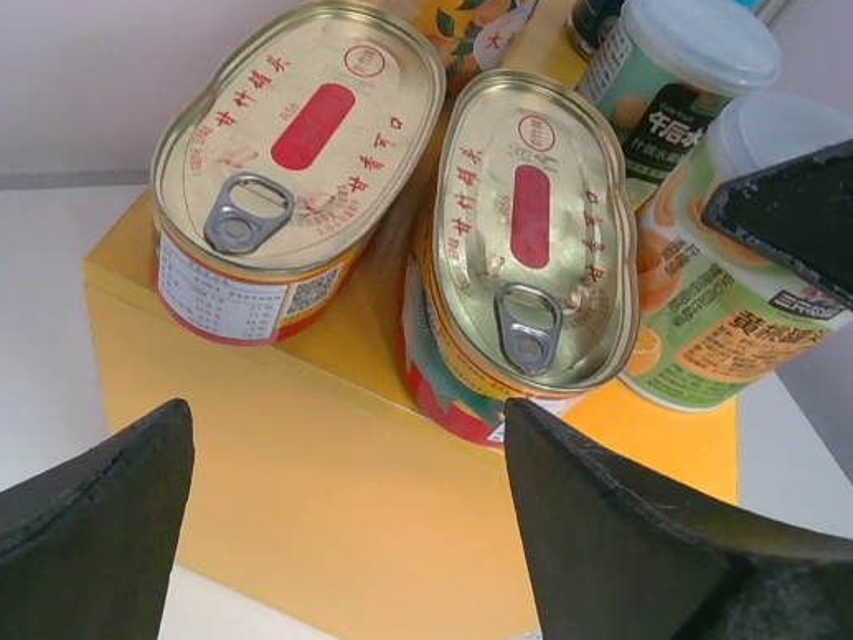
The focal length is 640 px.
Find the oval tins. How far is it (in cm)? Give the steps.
Pixel: (294, 155)
Edges: (188, 108), (375, 224)
Apparent size = sqrt((375 - 188)^2 + (224 - 108)^2) = 220 px
Physical size: about 6.8 cm
Depth = focal length * physical size / apparent size = 640 * 6.8 / 220 = 19.8 cm
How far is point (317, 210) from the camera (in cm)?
19.3
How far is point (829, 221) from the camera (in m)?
0.16
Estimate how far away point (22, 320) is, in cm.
56.6
